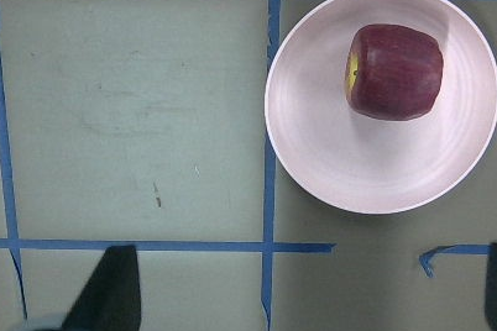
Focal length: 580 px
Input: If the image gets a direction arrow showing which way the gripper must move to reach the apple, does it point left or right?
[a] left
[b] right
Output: [b] right
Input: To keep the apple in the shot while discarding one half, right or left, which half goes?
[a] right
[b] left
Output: [b] left
